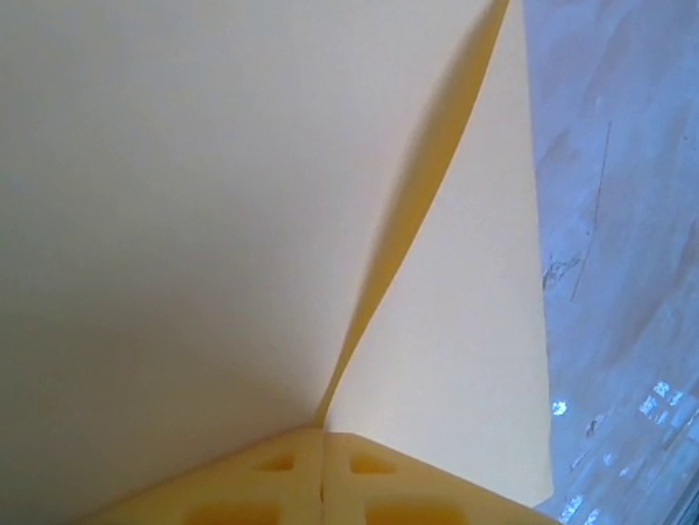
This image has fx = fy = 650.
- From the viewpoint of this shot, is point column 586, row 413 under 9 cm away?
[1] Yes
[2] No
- 2
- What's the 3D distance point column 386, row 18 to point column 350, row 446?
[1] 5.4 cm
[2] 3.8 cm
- 1
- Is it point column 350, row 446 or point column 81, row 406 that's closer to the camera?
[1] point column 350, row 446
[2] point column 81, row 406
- 2
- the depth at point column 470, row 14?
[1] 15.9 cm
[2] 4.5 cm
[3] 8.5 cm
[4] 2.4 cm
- 3
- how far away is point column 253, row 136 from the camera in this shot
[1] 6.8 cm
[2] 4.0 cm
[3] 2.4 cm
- 1
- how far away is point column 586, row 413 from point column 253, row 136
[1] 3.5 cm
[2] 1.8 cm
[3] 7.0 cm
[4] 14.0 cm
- 4
